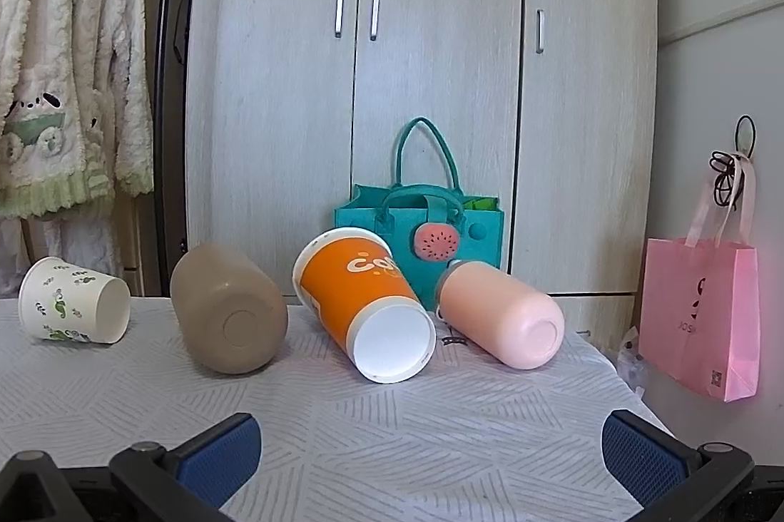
0.1 metres wide hole, the pink cup at (516, 322) pass or not
Format: JSON
=> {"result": true}
In this image, which is closer: the grey patterned cloth at (472, 461) or the pink cup at (516, 322)? Format: JSON
=> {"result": "grey patterned cloth"}
Figure out whether the teal bag at (429, 226) or the tan cup at (230, 312) is nearer the camera. Format: JSON
=> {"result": "tan cup"}
